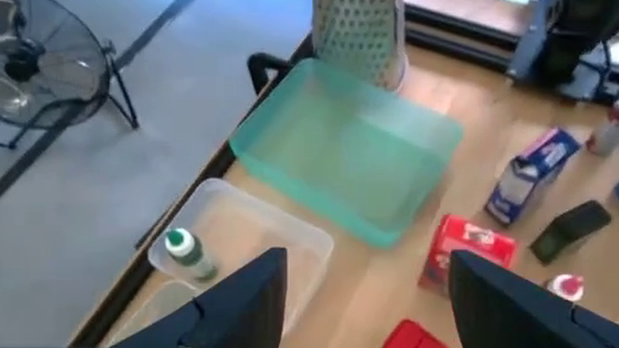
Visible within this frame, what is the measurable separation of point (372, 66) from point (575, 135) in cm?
30.7

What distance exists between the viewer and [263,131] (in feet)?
2.013

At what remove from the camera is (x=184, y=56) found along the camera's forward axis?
2035 millimetres

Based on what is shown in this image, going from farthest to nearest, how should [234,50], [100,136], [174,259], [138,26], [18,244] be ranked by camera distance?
[138,26] > [234,50] > [100,136] > [18,244] > [174,259]

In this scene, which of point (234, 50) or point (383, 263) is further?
point (234, 50)

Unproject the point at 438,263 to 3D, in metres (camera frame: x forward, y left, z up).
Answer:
(0.434, -0.132, -0.092)

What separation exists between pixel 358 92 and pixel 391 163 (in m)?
0.110

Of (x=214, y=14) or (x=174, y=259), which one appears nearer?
(x=174, y=259)

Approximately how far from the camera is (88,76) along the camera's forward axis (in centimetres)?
166.4

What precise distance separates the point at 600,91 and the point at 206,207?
23.16 inches

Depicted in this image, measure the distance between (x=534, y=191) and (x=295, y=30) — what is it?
5.873 ft

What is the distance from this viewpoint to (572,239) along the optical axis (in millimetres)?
442

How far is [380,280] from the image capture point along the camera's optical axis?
0.518 m

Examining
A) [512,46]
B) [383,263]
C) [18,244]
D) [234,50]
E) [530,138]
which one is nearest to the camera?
[383,263]

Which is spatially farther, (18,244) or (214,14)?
(214,14)

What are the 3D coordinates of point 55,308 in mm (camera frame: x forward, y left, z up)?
(1426, 836, -445)

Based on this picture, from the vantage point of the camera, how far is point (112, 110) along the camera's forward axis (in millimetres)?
1883

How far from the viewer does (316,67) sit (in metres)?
0.628

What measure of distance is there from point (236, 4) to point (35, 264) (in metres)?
1.481

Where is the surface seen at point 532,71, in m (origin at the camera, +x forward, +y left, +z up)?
(0.636, -0.334, 0.153)

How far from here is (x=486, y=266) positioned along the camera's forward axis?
92 mm

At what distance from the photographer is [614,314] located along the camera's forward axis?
0.468 meters

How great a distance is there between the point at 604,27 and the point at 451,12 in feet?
0.889
